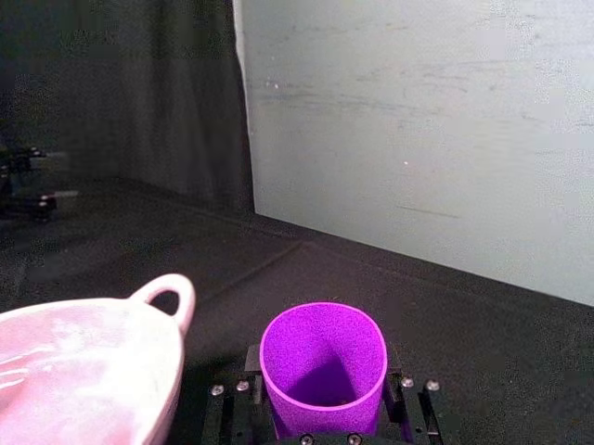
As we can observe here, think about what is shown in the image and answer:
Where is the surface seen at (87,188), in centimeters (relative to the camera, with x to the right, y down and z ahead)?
(-41.4, -6.8, 71.9)

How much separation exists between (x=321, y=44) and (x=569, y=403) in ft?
2.294

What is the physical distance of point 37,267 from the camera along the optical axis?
415 mm

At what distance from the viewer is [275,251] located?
0.438 meters

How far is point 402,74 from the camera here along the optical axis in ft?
2.141

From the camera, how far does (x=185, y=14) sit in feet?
2.609

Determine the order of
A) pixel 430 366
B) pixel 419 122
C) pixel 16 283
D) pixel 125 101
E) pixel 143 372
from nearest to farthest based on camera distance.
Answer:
pixel 143 372, pixel 430 366, pixel 16 283, pixel 419 122, pixel 125 101

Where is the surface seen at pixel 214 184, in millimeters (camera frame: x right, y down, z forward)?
(-207, -97, 927)

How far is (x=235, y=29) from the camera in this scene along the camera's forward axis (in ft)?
2.744

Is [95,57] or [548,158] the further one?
[95,57]

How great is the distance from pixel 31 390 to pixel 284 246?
0.282 meters

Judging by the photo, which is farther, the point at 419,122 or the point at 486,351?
the point at 419,122

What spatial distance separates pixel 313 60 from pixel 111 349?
682mm

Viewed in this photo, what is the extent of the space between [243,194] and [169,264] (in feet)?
1.739

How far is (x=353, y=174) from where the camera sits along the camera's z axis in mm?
777

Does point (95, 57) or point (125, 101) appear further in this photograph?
point (125, 101)

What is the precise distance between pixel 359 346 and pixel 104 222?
0.496 m

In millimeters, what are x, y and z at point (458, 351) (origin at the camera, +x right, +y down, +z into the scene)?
(126, 100, 281)

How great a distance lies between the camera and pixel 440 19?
590 mm

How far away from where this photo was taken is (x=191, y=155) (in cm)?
89.6

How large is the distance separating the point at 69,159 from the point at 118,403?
720mm

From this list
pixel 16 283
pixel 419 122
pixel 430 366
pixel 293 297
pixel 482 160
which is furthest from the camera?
pixel 419 122

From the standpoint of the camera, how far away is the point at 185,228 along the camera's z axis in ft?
1.679
